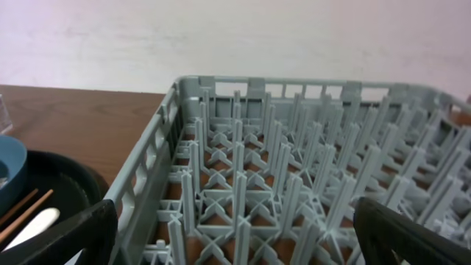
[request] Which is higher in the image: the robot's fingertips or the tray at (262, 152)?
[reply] The tray at (262, 152)
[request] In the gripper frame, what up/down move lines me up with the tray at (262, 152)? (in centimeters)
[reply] 12.5 centimetres down
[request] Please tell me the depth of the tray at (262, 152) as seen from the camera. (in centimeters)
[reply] About 39.8 centimetres
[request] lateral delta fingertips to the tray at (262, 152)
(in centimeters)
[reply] 4.6 centimetres right
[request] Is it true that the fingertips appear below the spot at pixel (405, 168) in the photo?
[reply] Yes
